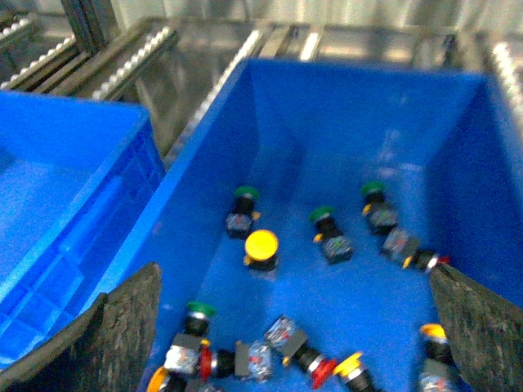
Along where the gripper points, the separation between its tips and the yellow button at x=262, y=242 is 24.5 cm.
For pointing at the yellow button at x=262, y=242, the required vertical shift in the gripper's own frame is down.
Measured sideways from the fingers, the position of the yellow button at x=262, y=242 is 0.4 cm left.
